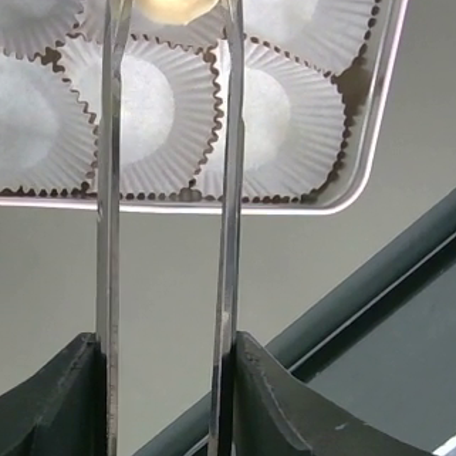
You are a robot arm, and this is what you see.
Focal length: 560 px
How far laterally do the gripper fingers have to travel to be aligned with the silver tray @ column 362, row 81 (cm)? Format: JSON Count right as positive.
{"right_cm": 8.3}
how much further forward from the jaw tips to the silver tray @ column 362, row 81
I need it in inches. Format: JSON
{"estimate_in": 5.2}
